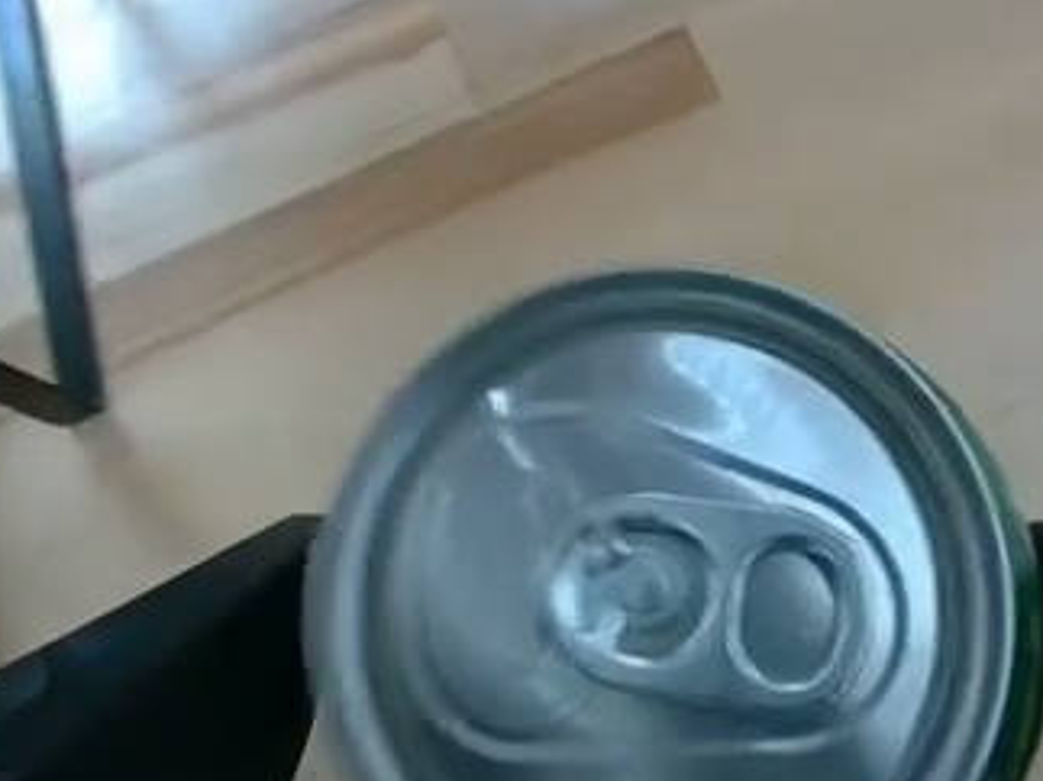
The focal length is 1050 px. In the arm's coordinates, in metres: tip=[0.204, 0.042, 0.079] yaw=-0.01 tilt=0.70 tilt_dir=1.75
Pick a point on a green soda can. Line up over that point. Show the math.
Green soda can: at (670, 595)
Where the gripper would land: (680, 562)
Error right in the image ≈ 0.001 m
Error up in the image ≈ -0.007 m
Image right, in the arm's axes = (cos(yaw), sin(yaw)) = (cos(-0.01), sin(-0.01)) = (1.000, -0.010)
Image up, in the arm's axes = (-sin(yaw), cos(yaw)) = (0.010, 1.000)
Move = error right · image right + error up · image up = 0.001 · (1.000, -0.010) + (-0.007) · (0.010, 1.000) = (0.001, -0.007) m
New position = tip + move = (0.204, 0.042) + (0.001, -0.007) = (0.205, 0.035) m
Distance to move = √(0.001² + (-0.007)²) = 0.007 m
Lined up already (within 0.02 m)? 0.007 < 0.02, so yes
